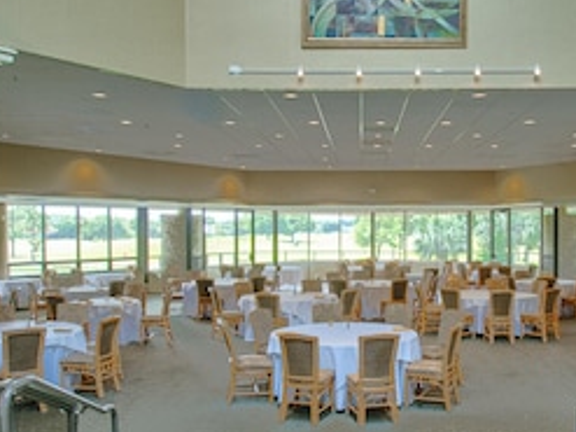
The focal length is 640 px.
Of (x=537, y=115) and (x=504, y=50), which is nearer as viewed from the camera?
(x=504, y=50)

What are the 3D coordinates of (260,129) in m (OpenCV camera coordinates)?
(-0.39, -1.45, 11.09)

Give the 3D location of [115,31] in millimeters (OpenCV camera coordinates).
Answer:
(-1707, -1892, 7053)

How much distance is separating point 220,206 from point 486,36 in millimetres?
13093

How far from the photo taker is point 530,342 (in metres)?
11.0

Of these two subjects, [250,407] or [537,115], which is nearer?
[250,407]

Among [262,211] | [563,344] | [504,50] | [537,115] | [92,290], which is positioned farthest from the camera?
[262,211]

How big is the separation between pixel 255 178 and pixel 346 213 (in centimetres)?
419

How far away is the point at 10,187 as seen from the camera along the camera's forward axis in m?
14.2

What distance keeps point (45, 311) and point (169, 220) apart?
342 inches

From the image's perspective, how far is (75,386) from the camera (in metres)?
9.03

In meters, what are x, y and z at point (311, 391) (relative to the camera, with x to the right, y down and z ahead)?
(0.28, 1.85, 6.71)

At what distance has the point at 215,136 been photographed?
12.2 meters

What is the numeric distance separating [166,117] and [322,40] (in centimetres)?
373

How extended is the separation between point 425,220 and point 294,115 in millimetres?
13530

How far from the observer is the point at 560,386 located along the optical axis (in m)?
7.80

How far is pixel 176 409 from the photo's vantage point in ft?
24.9

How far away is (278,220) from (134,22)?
596 inches

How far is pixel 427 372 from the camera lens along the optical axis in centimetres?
705

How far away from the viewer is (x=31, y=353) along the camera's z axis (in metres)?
7.91

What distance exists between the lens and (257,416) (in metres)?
7.13

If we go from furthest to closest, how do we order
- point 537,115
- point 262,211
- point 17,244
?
1. point 262,211
2. point 17,244
3. point 537,115
